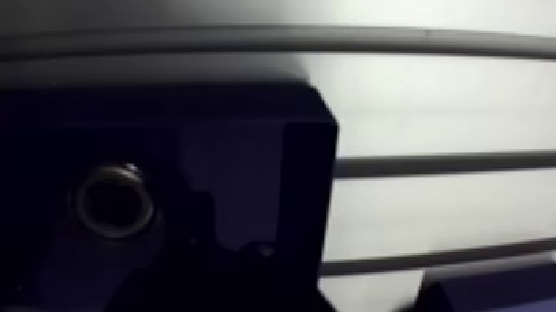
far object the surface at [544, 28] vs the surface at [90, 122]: the surface at [544, 28]
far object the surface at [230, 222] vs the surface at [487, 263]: the surface at [487, 263]
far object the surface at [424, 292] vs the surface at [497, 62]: the surface at [424, 292]
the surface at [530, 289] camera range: 23.0 cm
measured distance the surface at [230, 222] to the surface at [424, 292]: 10.8 cm
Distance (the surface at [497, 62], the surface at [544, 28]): 2.5 cm
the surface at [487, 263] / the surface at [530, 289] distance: 2.7 cm
